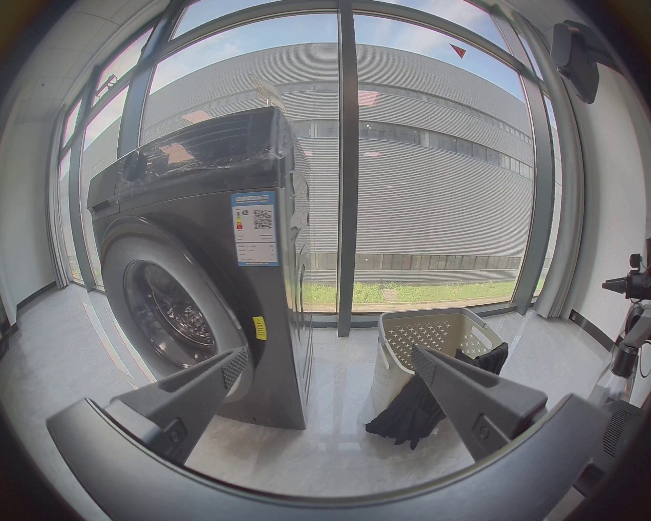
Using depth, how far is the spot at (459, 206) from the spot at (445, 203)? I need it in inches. 5.2
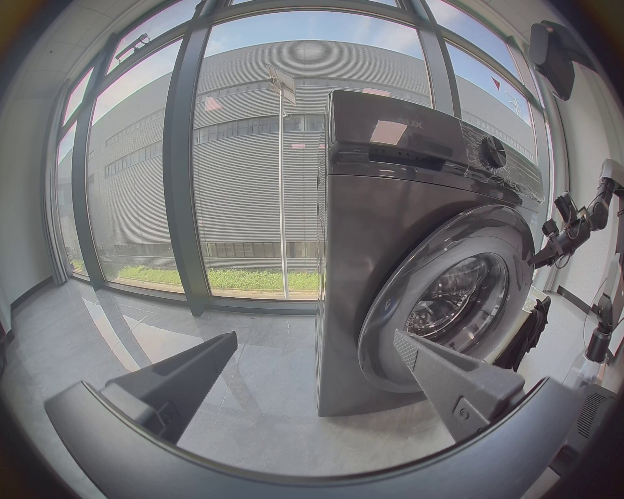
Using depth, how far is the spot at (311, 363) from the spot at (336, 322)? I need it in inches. 20.0
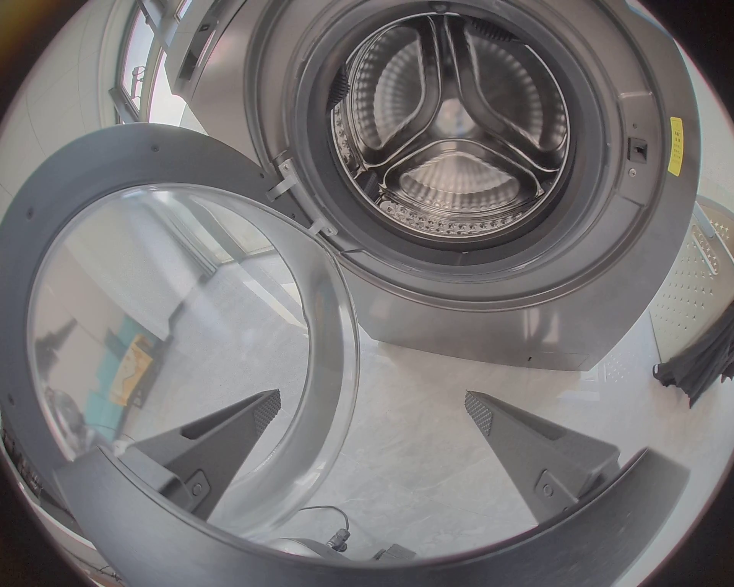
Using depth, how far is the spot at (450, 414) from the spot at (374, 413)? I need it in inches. 7.2
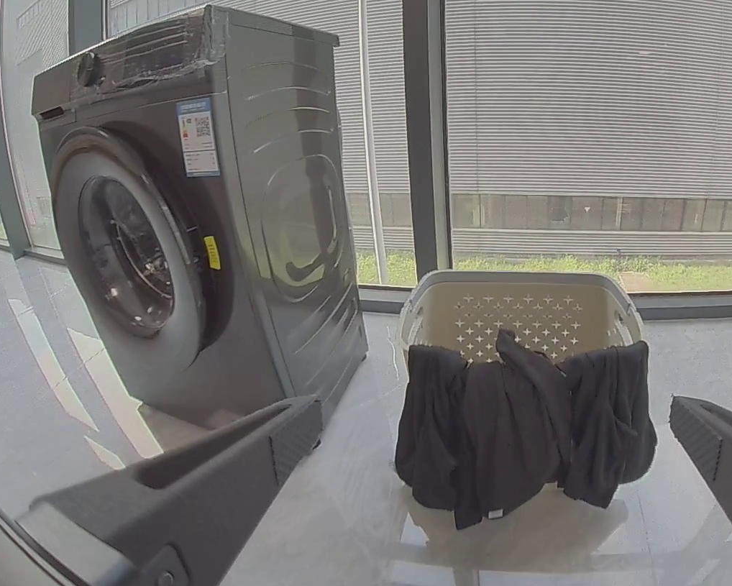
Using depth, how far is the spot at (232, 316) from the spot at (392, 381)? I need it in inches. 18.0
